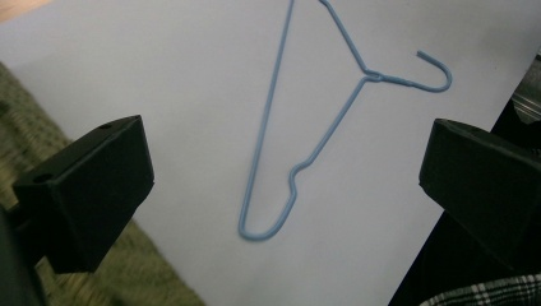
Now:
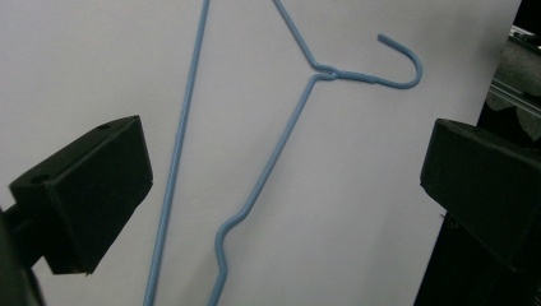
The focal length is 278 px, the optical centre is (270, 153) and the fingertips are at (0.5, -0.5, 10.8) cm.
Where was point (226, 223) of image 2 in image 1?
[297, 166]
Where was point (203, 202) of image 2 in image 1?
[282, 151]
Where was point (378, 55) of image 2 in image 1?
[416, 66]
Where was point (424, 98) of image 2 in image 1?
[452, 101]
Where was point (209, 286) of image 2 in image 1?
[284, 202]
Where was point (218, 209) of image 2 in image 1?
[292, 157]
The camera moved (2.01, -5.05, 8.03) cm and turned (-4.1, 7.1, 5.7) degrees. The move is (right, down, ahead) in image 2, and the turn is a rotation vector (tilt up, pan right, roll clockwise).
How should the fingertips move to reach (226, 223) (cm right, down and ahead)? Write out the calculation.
Same point in image 1: (297, 166)
Lens distortion: small
Corrected for the turn = (297, 166) rotated by (4.1, -7.1, -5.7) degrees = (263, 145)
Disparity in y = 145 - 223 = -78 px
Pixels from centre = 145 - 153 = -8 px
Depth = (focal length * move down - pixels from centre * move ahead) / disparity = (278 * (-5.05) - (-8) * 8.03) / (-78) = (-1403.9 - (-64.24)) / (-78) = -1339.66 / (-78) = 17.2 cm
Right of the camera = (x - centre x) * depth / focal length = (226 - 270) * 17.2 / 278 = -2.7 cm
Down from the camera = (y - centre y) * depth / focal length = (223 - 153) * 17.2 / 278 = 4.3 cm
Offset = (right, down, depth) - fingertips = (-2.7, 4.3, 17.2) - (0.5, -0.5, 10.8) = (-3.2, 4.8, 6.4) cm
Would closing now pinch that exact spot? no
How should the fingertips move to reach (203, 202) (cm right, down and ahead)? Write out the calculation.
Same point in image 1: (282, 151)
Lens distortion: small
Corrected for the turn = (282, 151) rotated by (4.1, -7.1, -5.7) degrees = (246, 132)
Disparity in y = 132 - 202 = -70 px
Pixels from centre = 132 - 153 = -21 px
Depth = (focal length * move down - pixels from centre * move ahead) / disparity = (278 * (-5.05) - (-21) * 8.03) / (-70) = (-1403.9 - (-168.63)) / (-70) = -1235.27 / (-70) = 17.6 cm
Right of the camera = (x - centre x) * depth / focal length = (203 - 270) * 17.6 / 278 = -4.2 cm
Down from the camera = (y - centre y) * depth / focal length = (202 - 153) * 17.6 / 278 = 3.1 cm
Offset = (right, down, depth) - fingertips = (-4.2, 3.1, 17.6) - (0.5, -0.5, 10.8) = (-4.7, 3.6, 6.8) cm
Would closing now pinch that exact spot? no
